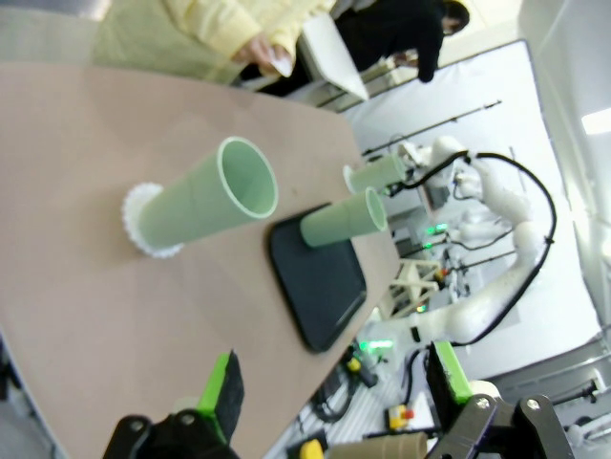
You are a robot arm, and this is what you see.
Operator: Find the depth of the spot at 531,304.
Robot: approximately 2.93 m
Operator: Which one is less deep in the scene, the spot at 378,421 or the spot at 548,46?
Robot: the spot at 378,421
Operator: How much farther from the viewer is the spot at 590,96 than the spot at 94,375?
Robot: approximately 2.04 m
